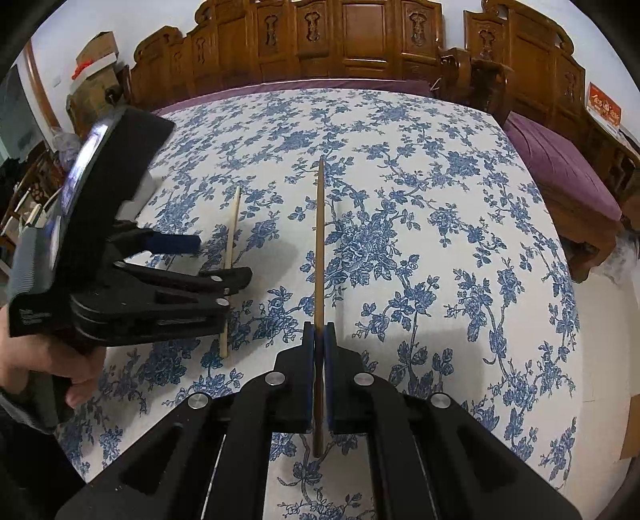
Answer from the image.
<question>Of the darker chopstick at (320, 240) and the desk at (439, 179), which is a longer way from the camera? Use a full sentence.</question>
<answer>Of the darker chopstick at (320, 240) and the desk at (439, 179), the more remote from the camera is the desk.</answer>
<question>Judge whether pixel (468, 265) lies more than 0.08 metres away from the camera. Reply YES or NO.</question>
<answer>YES.</answer>
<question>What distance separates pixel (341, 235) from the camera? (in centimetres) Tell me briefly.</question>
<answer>The camera sees pixel (341, 235) at a depth of 21.4 centimetres.</answer>
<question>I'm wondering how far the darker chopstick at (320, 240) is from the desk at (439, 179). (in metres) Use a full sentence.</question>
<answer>The Euclidean distance from the desk at (439, 179) to the darker chopstick at (320, 240) measures 0.185 metres.</answer>
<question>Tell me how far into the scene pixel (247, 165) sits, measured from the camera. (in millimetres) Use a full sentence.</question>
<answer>Relative to the camera, pixel (247, 165) sits at a depth of 296 millimetres.</answer>
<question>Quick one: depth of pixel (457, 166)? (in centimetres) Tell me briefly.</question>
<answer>The range from the camera to pixel (457, 166) is 25.9 centimetres.</answer>
